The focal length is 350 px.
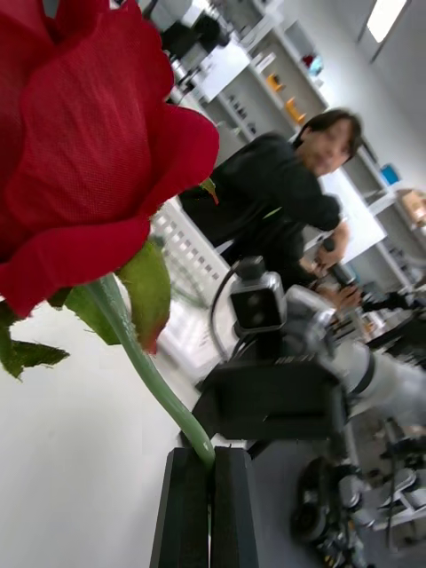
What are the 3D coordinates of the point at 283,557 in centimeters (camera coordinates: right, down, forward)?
(36.8, 139.0, 174.5)

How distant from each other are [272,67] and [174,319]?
4856 mm

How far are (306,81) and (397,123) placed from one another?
1.438m

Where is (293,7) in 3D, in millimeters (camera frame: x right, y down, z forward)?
(1103, -3720, 4615)

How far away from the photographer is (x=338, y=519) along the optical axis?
1.952 m

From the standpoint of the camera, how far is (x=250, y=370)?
0.285 m

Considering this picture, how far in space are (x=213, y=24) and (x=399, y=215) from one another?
422.6cm

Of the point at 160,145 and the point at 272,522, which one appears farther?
the point at 272,522

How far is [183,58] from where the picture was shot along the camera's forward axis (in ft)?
6.129

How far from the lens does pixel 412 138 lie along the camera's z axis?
15.603 ft

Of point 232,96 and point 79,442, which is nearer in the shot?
point 79,442

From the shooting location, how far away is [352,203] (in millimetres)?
2974

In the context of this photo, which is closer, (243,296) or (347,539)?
(243,296)

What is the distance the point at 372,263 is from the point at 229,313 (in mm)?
5049

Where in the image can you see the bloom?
(80, 169)

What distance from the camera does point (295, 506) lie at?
209.8 cm

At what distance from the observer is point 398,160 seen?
487.2 centimetres

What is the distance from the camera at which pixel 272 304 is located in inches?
11.49
